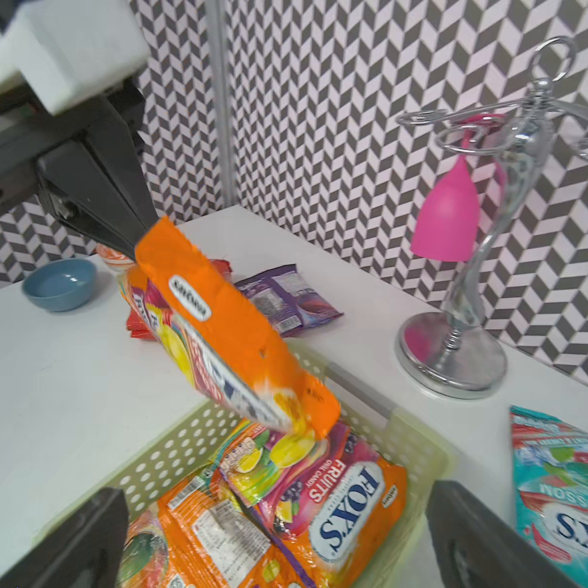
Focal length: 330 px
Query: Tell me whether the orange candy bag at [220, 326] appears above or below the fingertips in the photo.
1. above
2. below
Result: 1
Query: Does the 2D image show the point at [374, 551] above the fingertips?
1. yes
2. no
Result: 2
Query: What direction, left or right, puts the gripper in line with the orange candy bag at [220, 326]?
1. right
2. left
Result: 2
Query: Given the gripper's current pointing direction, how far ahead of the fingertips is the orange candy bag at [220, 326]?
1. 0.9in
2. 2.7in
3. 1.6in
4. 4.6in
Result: 2
